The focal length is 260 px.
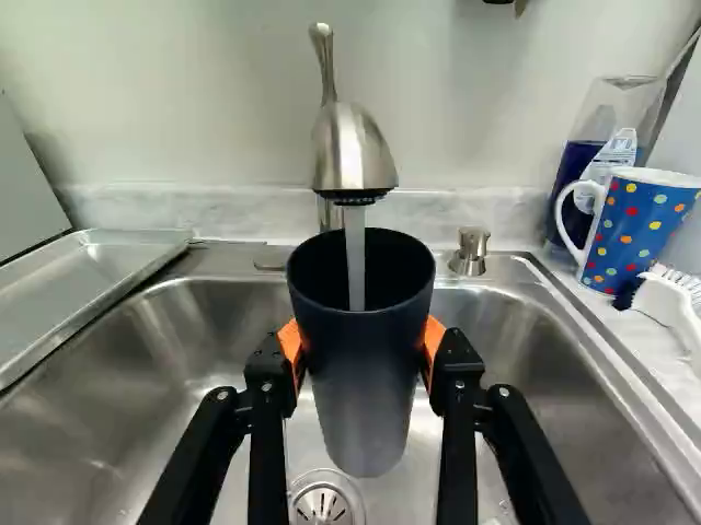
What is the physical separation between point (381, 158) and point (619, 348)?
1.021 ft

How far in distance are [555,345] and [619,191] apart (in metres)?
0.186

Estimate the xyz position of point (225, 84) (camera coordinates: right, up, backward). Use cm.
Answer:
(-20.0, 27.8, -38.4)

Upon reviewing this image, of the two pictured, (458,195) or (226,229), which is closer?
(458,195)

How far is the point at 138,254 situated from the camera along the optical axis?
0.433 m

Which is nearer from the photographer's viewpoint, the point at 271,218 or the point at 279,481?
the point at 279,481

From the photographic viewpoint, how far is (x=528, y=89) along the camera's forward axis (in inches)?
14.28

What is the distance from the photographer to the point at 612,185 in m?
0.291

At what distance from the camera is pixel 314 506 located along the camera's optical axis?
33.4 cm

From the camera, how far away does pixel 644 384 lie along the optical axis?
223mm

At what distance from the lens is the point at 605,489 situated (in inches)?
8.42

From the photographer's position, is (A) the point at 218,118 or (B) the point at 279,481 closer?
(B) the point at 279,481

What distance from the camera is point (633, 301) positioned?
0.998 ft

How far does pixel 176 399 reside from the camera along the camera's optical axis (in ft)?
1.304

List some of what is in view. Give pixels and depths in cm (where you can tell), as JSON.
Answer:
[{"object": "dark cup", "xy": [364, 377]}, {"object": "metal tray", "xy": [82, 288], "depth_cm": 46.2}, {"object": "faucet", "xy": [353, 153], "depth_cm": 13.7}, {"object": "polka-dot mug", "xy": [638, 232], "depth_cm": 28.2}, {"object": "brush", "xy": [668, 301]}, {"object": "steel sink", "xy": [525, 349], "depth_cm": 33.4}]

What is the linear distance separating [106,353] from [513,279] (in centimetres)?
52.9

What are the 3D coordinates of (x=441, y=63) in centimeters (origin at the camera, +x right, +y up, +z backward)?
(11.2, 28.6, -35.5)

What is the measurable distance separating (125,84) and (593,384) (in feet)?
2.356
